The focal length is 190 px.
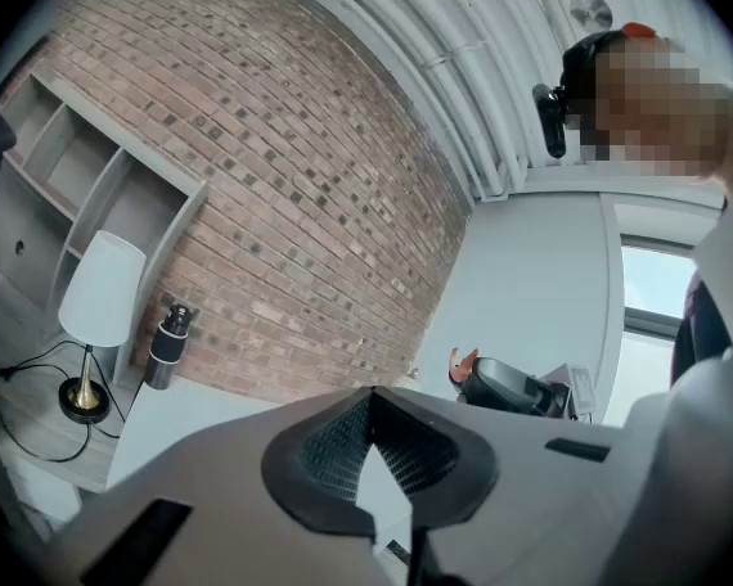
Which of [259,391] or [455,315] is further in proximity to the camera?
[455,315]

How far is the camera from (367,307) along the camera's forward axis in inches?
37.32

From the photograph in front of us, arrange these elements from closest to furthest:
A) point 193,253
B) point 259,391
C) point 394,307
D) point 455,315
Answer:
point 193,253
point 259,391
point 394,307
point 455,315

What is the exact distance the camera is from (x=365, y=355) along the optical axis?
3.280 ft

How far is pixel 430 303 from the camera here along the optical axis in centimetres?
129.9

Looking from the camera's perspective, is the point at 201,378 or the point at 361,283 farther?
the point at 361,283

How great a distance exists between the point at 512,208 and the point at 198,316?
7.017ft

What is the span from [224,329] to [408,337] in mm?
992

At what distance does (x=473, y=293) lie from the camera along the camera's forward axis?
4.145ft

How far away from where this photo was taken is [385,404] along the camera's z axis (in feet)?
0.303

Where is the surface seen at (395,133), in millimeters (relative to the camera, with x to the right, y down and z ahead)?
(154, -872, 879)

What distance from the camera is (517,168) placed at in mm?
988

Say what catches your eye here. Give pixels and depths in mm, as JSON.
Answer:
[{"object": "shrimp", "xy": [461, 366], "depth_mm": 203}]

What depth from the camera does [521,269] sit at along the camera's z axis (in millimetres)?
1135

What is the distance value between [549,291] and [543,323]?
22.6cm

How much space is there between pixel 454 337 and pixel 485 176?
135.6cm

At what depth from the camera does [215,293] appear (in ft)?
1.772

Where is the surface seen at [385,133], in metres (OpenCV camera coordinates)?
(0.093, -0.829, 0.839)
